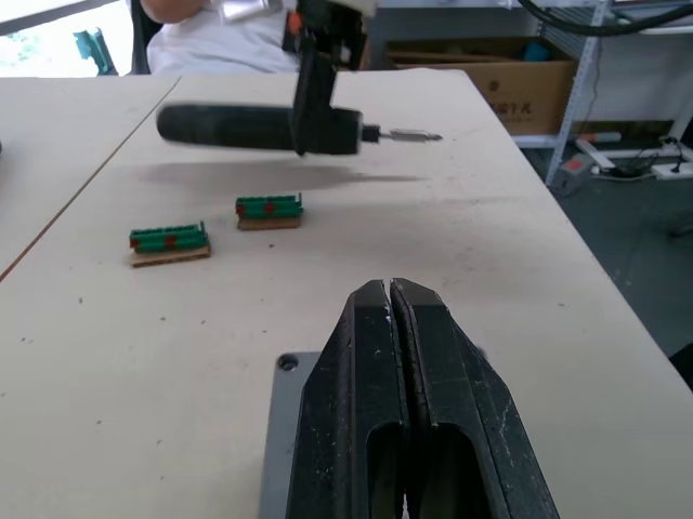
[request] I need to know: is the spot at (x=112, y=406) over 10 cm from the camera?
[reply] Yes
[request] I need to know: is the spot at (x=243, y=264) over 50 cm from the camera?
[reply] No
[request] I need to know: is the spot at (x=435, y=335) over 3.8 cm from the camera?
[reply] Yes
[request] I need to know: is the lid seen at (x=283, y=433) over 6 cm from the camera?
[reply] Yes
